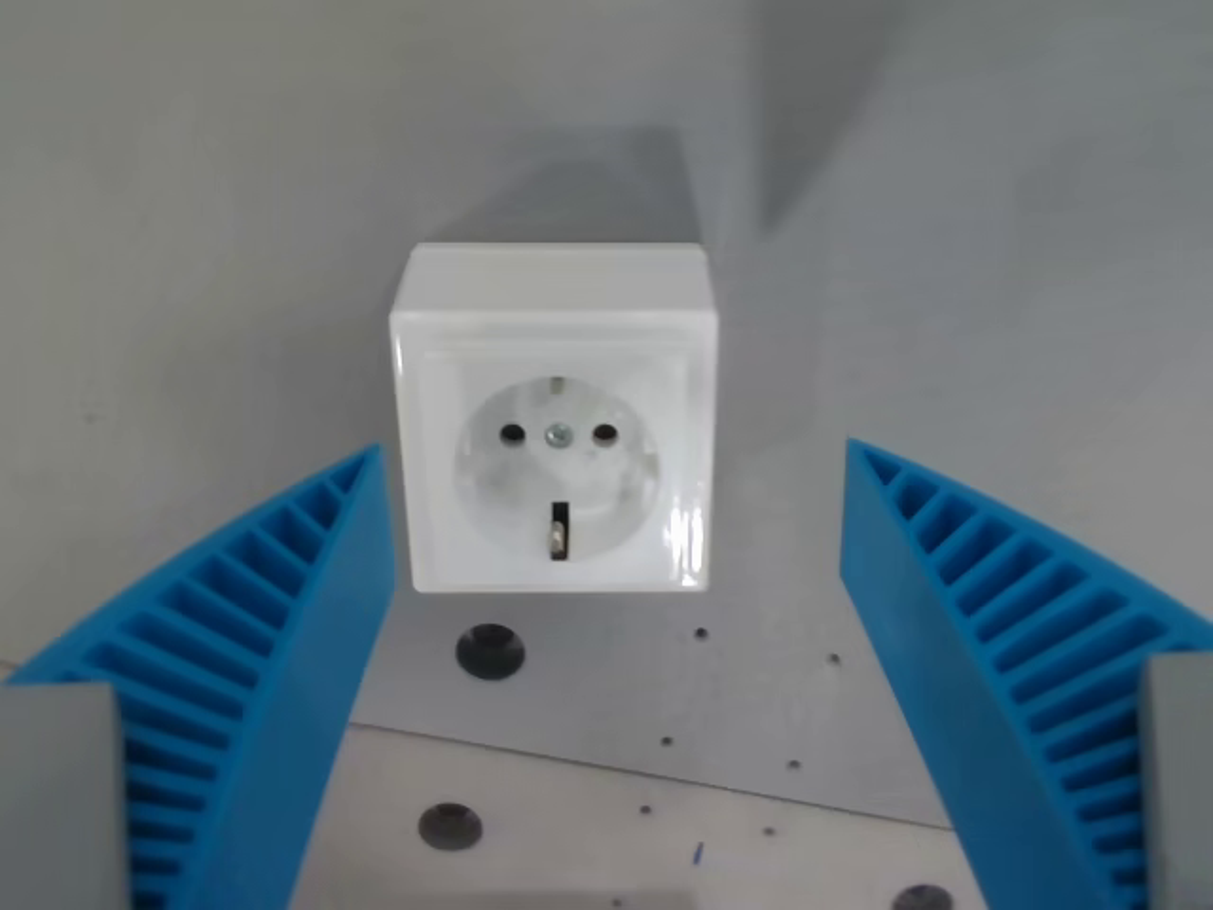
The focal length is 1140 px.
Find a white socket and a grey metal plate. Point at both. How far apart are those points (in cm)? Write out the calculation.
White socket: pixel (554, 364), depth ≈ 21.3 cm
Grey metal plate: pixel (954, 198), depth ≈ 24.8 cm
Difference across the image ≈ 9.3 cm
Depth difference = 24.8 - 21.3 = 3.5 cm
Distance = √(difference across the image² + depth difference²) = √(9.3² + 3.5²) = 9.9 cm
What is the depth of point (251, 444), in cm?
27.2
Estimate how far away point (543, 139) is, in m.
0.241
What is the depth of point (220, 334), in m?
0.260
